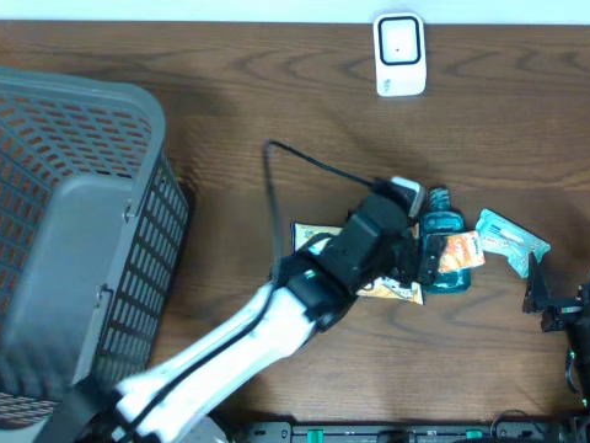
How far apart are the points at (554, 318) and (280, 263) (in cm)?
34.5
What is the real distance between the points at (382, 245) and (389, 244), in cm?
0.8
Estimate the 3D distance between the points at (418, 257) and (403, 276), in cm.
3.6
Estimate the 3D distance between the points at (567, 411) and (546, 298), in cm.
15.4
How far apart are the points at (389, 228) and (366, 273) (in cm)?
8.2
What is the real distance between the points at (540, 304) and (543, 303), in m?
0.005
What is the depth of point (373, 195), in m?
0.615
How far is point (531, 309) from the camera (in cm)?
71.5
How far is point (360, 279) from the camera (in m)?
0.636
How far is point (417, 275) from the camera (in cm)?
71.4
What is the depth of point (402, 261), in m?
0.710
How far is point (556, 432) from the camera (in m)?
0.723
